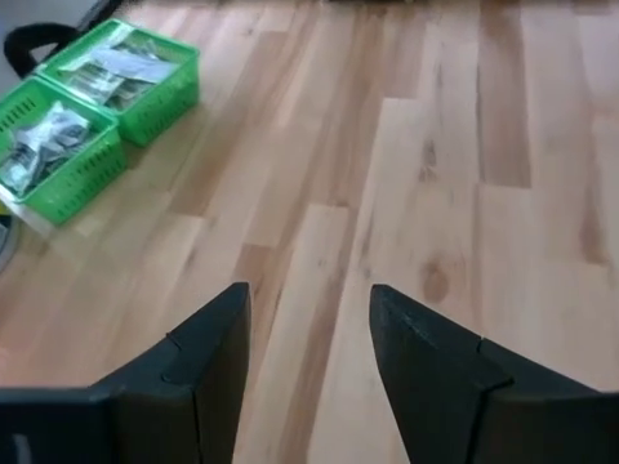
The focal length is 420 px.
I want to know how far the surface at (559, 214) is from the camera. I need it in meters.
0.336 meters
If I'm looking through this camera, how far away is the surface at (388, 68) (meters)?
0.455 meters
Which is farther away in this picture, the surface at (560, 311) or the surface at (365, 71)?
The surface at (365, 71)
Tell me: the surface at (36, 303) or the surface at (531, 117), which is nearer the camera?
The surface at (36, 303)
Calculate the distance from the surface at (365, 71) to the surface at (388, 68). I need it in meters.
0.025 meters
